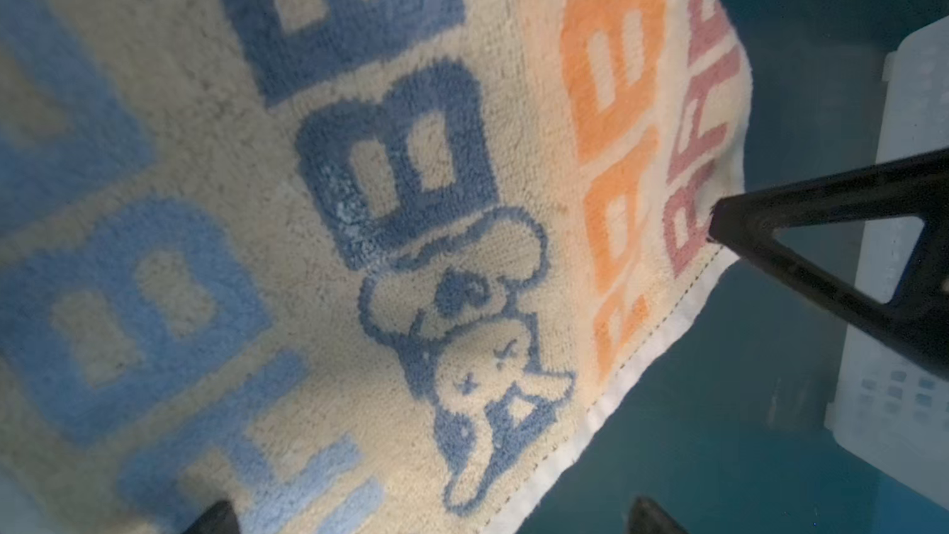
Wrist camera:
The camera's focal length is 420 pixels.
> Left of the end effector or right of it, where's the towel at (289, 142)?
Left.
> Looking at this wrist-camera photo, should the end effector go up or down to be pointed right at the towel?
Up.
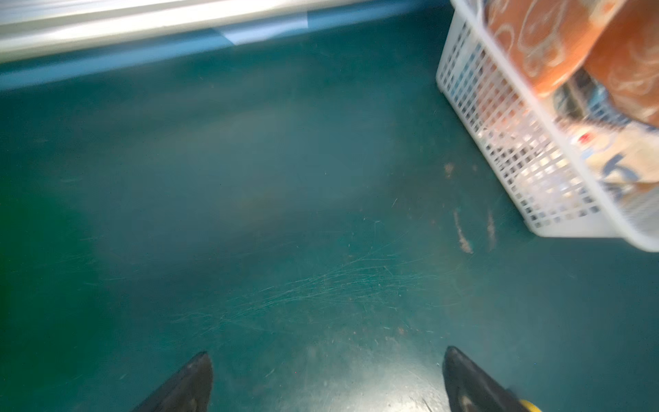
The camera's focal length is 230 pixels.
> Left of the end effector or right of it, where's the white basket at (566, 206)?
Right.
